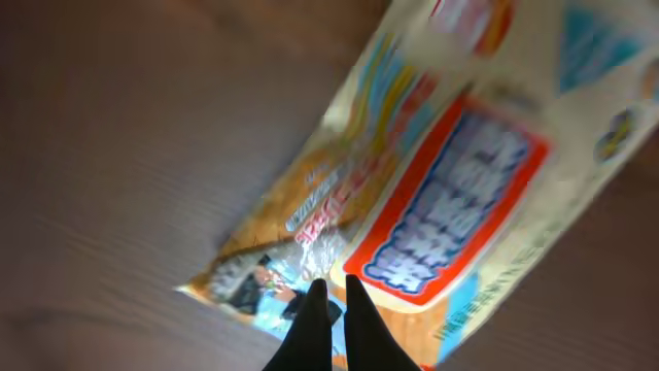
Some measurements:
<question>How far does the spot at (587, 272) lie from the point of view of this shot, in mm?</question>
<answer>Roughly 171 mm from the viewpoint.</answer>
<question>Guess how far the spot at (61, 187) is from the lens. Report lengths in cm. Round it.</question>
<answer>The depth is 20 cm.</answer>
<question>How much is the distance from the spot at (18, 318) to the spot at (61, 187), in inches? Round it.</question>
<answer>About 4 in, straight-line.</answer>
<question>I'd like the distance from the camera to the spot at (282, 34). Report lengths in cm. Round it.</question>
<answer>Depth: 17 cm.</answer>
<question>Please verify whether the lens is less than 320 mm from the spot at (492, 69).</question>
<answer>yep</answer>
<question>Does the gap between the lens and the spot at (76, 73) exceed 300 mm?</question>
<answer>nope</answer>
